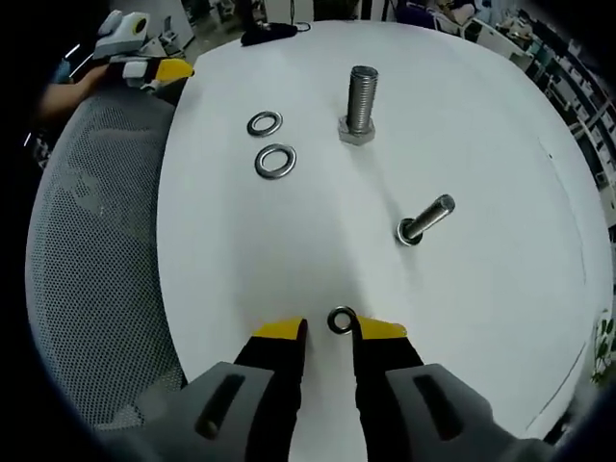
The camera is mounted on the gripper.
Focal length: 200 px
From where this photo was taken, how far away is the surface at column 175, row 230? The depth is 15.0 centimetres.
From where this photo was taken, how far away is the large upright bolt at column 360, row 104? The depth is 12.7 centimetres.
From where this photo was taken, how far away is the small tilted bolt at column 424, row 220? The depth is 10.3 centimetres.
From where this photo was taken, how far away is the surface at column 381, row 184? The depth is 15.2 centimetres.
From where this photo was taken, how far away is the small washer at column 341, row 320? The depth is 12.5 centimetres.
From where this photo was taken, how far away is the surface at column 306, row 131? The depth is 17.0 centimetres.
